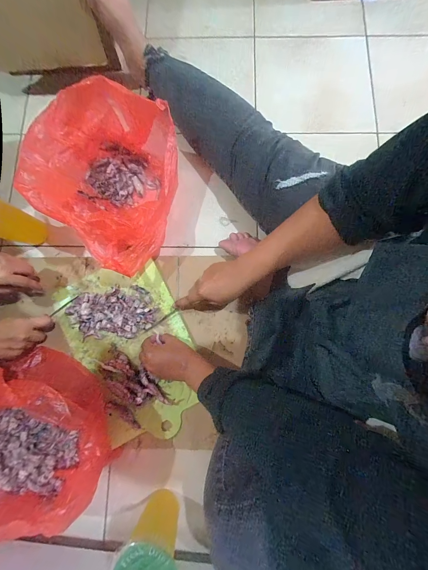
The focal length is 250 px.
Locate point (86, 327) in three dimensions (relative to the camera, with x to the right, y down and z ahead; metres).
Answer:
(-0.273, 0.090, 0.534)

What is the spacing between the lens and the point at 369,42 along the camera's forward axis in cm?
69.0

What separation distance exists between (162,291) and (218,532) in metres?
0.402

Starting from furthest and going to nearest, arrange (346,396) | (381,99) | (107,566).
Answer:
(381,99)
(107,566)
(346,396)

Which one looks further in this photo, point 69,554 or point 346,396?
point 69,554

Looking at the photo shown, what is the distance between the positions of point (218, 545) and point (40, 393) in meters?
0.321

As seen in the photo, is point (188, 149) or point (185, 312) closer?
point (185, 312)

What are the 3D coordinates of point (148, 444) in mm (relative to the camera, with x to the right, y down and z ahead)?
(-132, 320, 500)

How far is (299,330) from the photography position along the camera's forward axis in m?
0.410

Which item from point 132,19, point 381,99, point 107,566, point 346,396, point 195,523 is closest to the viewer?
point 346,396

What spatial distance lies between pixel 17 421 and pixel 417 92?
1406mm

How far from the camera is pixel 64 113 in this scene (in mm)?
491

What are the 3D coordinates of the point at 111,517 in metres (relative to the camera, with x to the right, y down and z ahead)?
(-0.202, 0.461, 0.493)

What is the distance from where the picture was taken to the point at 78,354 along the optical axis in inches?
21.18

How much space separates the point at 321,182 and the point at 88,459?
1.869ft

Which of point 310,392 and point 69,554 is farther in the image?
point 69,554

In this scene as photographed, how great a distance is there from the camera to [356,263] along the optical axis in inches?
14.86

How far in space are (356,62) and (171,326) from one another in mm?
926

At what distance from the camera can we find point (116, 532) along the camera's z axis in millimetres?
491

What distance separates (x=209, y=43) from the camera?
0.717 metres

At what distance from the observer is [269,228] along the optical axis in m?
0.498

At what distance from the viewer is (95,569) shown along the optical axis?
40.8cm

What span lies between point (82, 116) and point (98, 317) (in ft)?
1.341
